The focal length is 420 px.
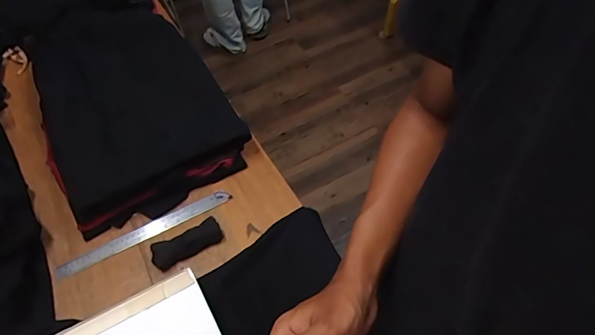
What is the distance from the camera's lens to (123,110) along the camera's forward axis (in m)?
0.94

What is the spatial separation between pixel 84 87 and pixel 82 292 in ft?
1.52

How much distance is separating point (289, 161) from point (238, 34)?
772 mm

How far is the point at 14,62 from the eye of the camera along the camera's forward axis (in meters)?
1.04

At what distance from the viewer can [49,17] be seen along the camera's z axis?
3.382ft

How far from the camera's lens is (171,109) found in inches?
37.76

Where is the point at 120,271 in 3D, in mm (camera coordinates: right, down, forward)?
(-314, 185, 740)

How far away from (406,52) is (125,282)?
74.61 inches

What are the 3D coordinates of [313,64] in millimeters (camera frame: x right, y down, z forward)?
(83, -526, 2137)

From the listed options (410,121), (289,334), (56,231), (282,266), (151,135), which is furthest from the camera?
(151,135)

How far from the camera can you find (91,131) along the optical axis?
2.920 ft

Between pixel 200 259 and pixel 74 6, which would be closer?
pixel 200 259

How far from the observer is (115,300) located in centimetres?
71.4

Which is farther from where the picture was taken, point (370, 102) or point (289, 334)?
point (370, 102)

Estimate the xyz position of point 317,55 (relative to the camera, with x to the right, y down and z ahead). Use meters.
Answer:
(0.106, -0.583, 2.172)

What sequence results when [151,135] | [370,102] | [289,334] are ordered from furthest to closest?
[370,102]
[151,135]
[289,334]

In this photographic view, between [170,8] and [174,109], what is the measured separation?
59.95 inches

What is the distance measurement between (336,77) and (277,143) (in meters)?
0.52

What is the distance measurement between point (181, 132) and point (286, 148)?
3.202 ft

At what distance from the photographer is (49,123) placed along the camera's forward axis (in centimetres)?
88.9

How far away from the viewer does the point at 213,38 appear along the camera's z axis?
2225mm

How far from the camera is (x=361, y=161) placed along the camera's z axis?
1.81 m

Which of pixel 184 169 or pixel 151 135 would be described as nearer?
pixel 184 169
